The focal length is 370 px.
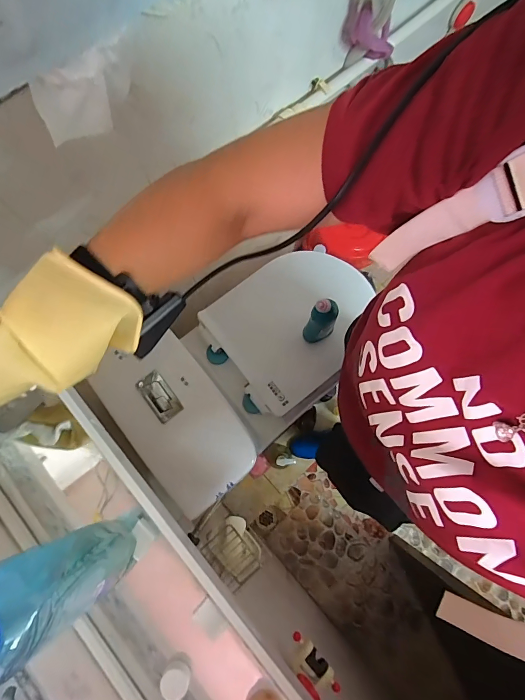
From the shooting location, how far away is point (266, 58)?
0.662m

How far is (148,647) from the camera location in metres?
0.453

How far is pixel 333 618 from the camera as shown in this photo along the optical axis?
131.9 centimetres

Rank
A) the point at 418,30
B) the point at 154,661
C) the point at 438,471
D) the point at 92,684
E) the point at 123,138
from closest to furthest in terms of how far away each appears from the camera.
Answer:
the point at 438,471, the point at 92,684, the point at 154,661, the point at 123,138, the point at 418,30

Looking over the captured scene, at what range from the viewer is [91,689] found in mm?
325

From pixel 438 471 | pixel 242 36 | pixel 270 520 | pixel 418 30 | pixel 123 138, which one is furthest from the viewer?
pixel 270 520

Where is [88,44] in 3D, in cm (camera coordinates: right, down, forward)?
(-15.1, -26.5, 32.2)

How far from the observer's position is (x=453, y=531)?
271 mm

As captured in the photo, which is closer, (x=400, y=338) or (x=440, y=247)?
(x=440, y=247)

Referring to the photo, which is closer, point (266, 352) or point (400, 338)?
point (400, 338)

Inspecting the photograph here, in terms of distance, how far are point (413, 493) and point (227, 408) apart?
1.261 feet

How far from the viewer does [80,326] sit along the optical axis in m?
0.283

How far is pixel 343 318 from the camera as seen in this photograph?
3.477 ft

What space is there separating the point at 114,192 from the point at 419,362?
0.557 meters

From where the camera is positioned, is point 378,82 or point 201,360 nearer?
point 378,82

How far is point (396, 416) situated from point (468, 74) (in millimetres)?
233

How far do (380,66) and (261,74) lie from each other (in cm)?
36.7

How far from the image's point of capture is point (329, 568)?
4.537ft

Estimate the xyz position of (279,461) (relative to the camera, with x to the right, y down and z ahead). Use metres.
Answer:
(0.052, 0.344, 1.140)

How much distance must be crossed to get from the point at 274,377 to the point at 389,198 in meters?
0.914

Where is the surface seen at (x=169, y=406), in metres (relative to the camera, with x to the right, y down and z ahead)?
(-0.159, 0.097, 0.628)

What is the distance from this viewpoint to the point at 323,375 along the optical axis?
1132 millimetres

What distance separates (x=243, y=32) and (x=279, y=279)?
519mm
